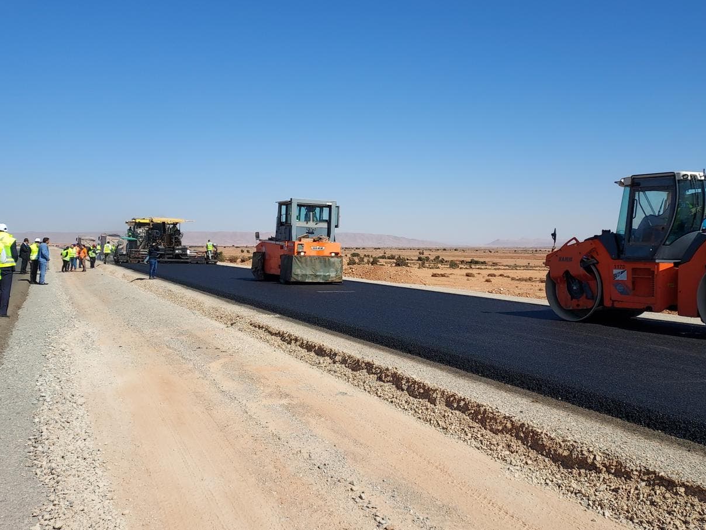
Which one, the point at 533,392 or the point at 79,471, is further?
the point at 533,392

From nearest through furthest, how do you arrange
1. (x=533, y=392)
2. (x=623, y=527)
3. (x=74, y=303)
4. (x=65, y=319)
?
(x=623, y=527), (x=533, y=392), (x=65, y=319), (x=74, y=303)

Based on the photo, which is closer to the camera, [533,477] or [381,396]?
[533,477]

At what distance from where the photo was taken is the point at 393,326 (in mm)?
10703

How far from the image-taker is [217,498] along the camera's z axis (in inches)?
155

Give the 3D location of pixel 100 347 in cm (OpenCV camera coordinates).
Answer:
(-348, 113, 928)

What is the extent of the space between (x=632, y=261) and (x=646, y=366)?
11.3 feet

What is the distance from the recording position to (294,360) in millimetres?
8310

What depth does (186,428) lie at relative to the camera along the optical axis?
5313 millimetres

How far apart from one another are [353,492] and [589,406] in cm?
277

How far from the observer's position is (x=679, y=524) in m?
3.55

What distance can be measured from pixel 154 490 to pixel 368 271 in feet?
85.6

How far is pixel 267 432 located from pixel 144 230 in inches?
1467

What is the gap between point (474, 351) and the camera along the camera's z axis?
8215 mm

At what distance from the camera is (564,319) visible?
1174cm

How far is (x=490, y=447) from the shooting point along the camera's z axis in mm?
4912

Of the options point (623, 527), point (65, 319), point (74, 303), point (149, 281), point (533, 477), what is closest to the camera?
point (623, 527)

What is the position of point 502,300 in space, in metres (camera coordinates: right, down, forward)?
(3.74, 0.88, 16.22)

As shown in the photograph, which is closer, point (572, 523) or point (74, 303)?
point (572, 523)

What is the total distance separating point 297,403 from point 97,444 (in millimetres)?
1794

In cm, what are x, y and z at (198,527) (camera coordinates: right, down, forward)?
(-81, 139, 356)

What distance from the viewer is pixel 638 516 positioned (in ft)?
12.1

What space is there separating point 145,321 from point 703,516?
1021 centimetres
